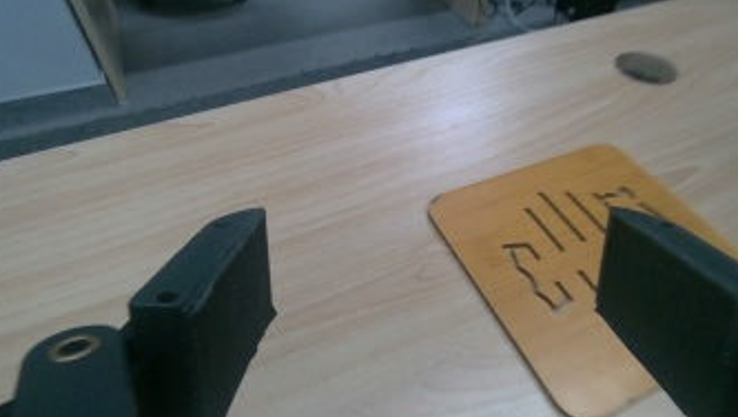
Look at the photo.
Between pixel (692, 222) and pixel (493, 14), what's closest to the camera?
pixel (692, 222)
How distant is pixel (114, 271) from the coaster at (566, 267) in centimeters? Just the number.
23.3
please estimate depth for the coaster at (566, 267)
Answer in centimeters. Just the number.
24.5
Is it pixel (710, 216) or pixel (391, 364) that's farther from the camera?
pixel (710, 216)
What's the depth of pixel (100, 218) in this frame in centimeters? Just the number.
27.6
